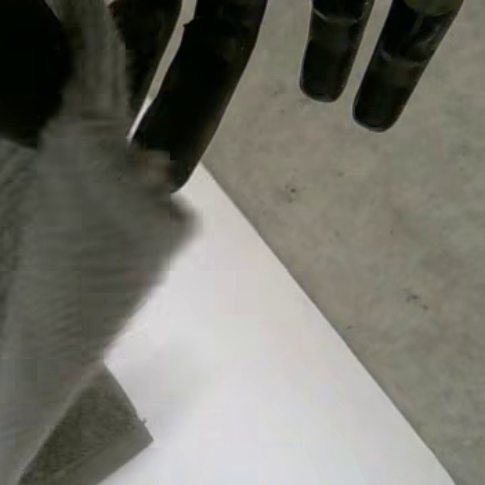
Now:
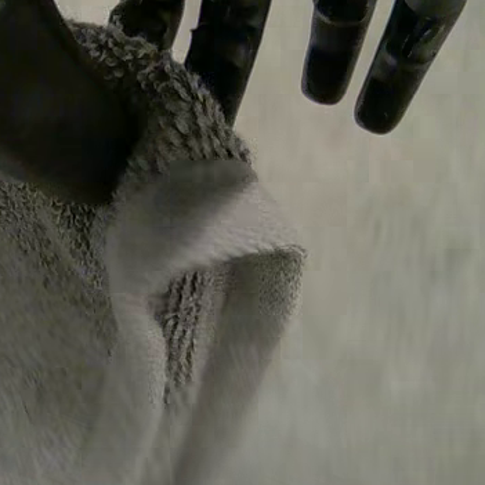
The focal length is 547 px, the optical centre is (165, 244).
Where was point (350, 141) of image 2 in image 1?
out of view
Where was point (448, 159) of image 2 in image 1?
out of view
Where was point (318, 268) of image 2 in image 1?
out of view
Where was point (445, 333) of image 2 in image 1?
out of view
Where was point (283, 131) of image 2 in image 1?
out of view
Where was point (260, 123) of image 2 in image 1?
[480, 308]
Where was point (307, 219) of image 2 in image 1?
out of view
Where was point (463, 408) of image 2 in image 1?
out of view
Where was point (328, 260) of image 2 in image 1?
out of view
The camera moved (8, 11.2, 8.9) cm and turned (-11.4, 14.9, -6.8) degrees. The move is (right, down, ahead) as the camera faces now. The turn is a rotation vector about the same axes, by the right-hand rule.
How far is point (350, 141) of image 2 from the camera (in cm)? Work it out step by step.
In image 1: out of view, so can't triangulate
Depth ≈ 59.8 cm
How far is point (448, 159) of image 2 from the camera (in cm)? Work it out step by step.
In image 1: out of view, so can't triangulate
Depth ≈ 57.2 cm
